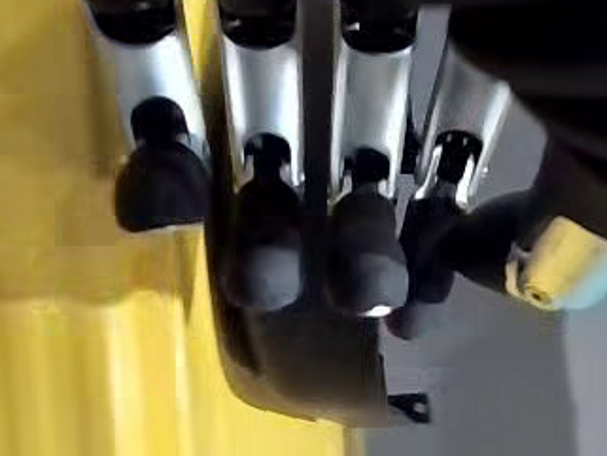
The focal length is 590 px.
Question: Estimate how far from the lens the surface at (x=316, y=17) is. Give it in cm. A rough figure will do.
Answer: Around 10cm.

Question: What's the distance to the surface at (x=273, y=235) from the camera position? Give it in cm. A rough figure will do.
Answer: Around 9cm.

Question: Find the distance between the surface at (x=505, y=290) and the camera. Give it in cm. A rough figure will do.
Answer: Around 11cm.

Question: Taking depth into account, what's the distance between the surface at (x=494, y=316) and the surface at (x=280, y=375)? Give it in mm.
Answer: Around 608mm.

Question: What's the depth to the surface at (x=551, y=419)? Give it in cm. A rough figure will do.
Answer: Around 67cm.

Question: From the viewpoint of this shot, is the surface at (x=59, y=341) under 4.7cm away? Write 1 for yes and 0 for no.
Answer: 0

